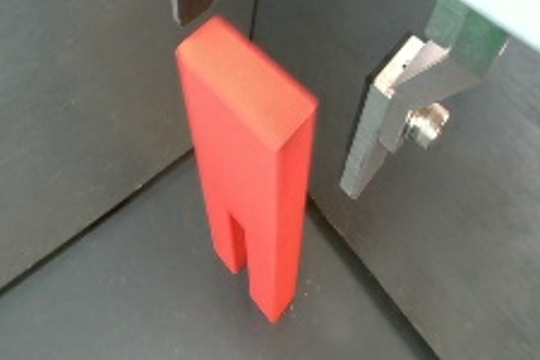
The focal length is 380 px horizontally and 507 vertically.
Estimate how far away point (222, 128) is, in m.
0.172
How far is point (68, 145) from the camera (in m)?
0.285
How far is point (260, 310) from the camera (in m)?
0.267
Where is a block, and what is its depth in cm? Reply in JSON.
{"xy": [253, 123], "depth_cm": 15.1}
